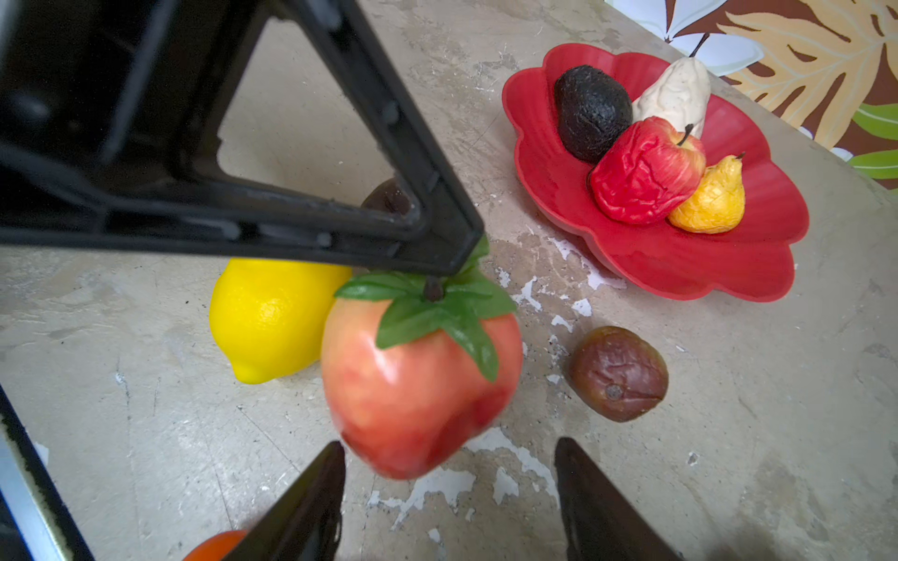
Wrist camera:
Input: Project the centers of the avocado and the lemon onto the image's horizontal axis. Which end of the resulting interval, left or right, comes from the avocado?
Output: Right.
Input: Which direction, right or left from the camera's perspective, does the avocado travel if someone pushes it directly toward the lemon?
Output: Left.
Input: A list sorted from nearest to farthest from the camera puts the beige pear near <674, 92> before the lemon. Is that order wrong or correct?
Output: Wrong.
Input: Which direction should the red apple be pushed, toward the camera or away from the camera, so it ends up the same distance from the lens as the lemon?
Output: Toward the camera.
